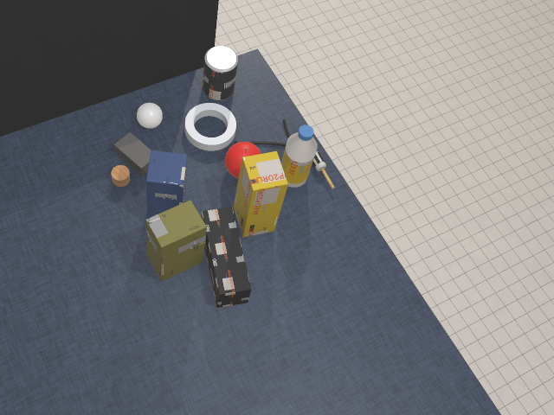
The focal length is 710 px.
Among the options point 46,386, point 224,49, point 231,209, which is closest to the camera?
point 46,386

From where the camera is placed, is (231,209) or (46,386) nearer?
(46,386)

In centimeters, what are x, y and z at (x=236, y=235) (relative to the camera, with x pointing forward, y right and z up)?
(140.2, -8.0, -5.6)

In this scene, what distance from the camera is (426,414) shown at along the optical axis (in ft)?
4.45

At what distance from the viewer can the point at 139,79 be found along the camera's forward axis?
197.1cm

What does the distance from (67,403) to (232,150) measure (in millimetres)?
601

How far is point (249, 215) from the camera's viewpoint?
1398 mm

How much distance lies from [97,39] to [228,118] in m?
0.43

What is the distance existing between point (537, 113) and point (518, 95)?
10.5 centimetres

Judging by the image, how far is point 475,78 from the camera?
9.277 feet

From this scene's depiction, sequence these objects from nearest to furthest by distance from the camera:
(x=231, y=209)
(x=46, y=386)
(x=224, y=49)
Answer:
(x=46, y=386)
(x=231, y=209)
(x=224, y=49)

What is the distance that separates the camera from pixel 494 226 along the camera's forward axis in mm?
2506

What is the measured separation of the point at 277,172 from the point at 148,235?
0.27 metres

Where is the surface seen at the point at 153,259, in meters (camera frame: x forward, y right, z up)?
(1.386, -0.242, -0.103)

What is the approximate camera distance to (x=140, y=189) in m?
1.50

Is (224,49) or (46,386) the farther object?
(224,49)

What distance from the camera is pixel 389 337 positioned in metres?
1.42

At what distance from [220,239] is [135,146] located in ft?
0.98

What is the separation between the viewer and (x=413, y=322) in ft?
4.73

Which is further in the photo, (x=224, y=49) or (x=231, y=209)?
(x=224, y=49)

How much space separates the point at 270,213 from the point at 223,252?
124mm

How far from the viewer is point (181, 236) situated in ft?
4.22

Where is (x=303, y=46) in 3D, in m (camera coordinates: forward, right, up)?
(2.786, 0.103, 0.632)
